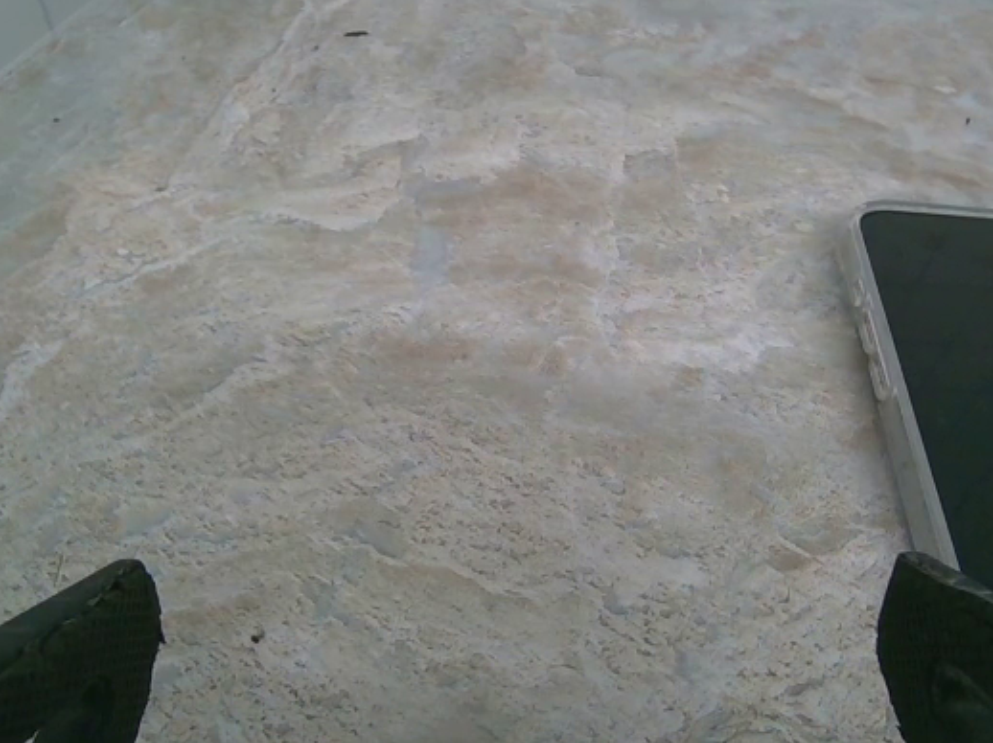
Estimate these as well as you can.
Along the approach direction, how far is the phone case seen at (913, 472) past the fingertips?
2.2 in
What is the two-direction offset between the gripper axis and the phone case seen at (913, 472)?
right: 3.3 in, then down: 0.9 in
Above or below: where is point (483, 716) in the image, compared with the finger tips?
below
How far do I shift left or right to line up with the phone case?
right: 3.3 in
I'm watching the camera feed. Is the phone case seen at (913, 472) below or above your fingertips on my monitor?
above
